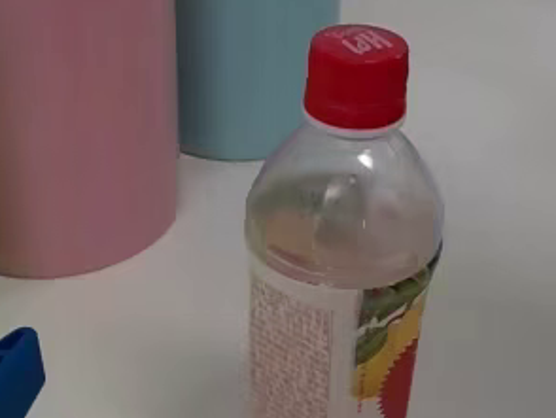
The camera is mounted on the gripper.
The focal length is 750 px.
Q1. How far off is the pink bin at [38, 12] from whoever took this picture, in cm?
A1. 35cm

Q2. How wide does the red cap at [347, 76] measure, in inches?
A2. 1in

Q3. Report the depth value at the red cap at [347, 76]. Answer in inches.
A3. 8in

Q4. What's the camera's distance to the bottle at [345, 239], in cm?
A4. 23cm

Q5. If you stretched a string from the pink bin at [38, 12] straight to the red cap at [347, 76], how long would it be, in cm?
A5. 20cm

